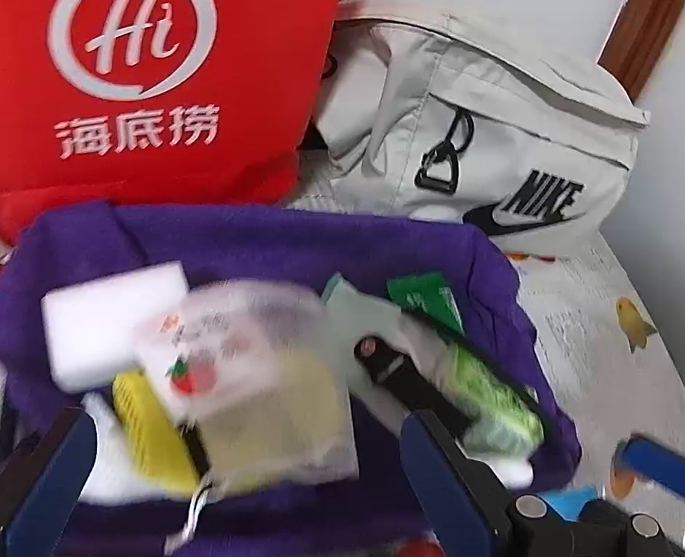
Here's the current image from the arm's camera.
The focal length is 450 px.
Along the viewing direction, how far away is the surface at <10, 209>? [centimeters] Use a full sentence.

Relative to the camera, the surface at <10, 209> sits at a depth of 23.3 centimeters.

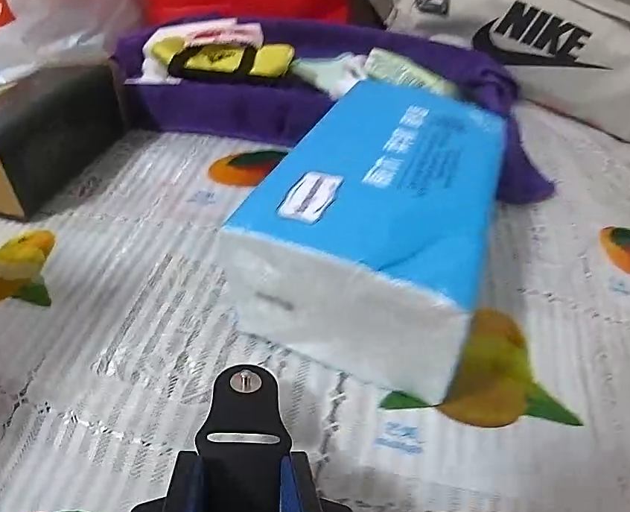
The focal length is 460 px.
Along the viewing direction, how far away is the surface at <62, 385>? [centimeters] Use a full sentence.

Relative to the camera, the surface at <62, 385> sits at a depth of 16.1 centimeters.

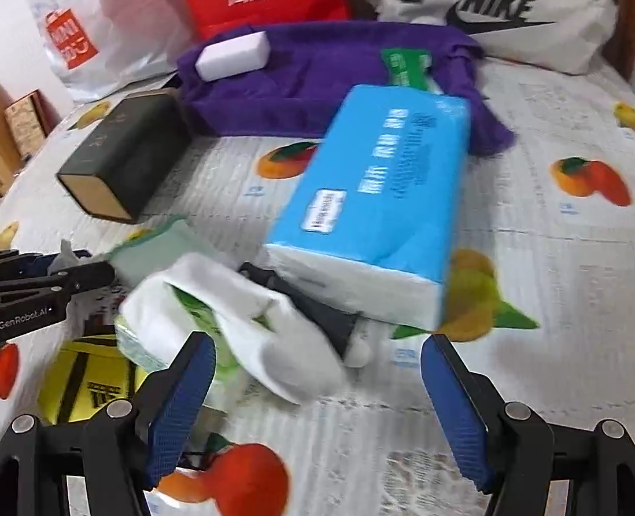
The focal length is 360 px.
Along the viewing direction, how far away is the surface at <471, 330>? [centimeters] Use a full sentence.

Relative to the camera, the surface at <471, 330> sits at a depth of 18.6 centimeters.

